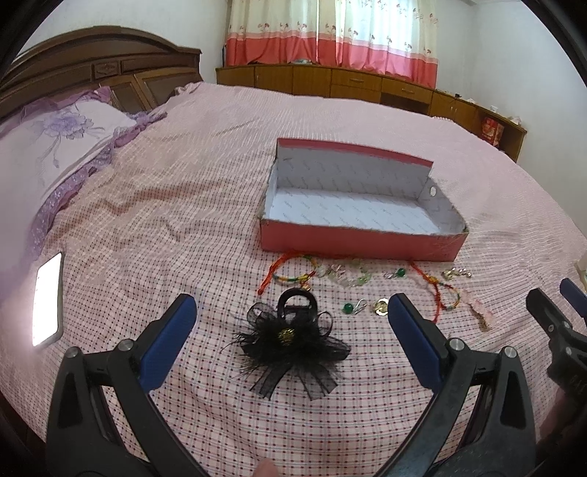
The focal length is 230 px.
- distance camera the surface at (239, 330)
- ~18.0 centimeters
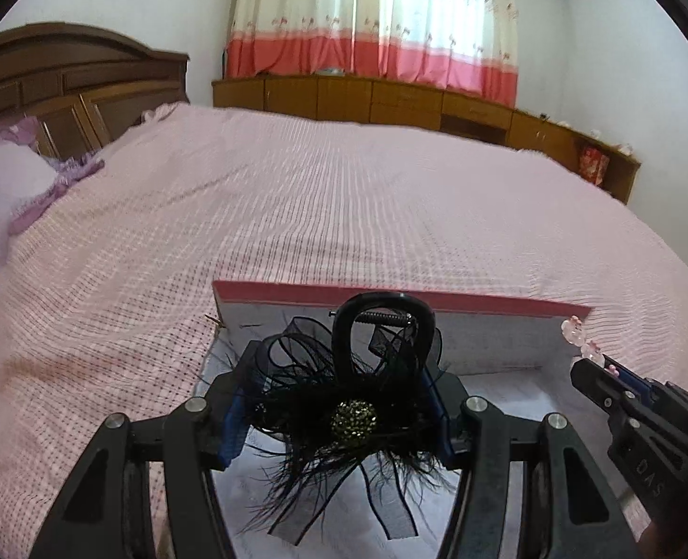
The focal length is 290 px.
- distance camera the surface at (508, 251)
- ~35.4 centimeters
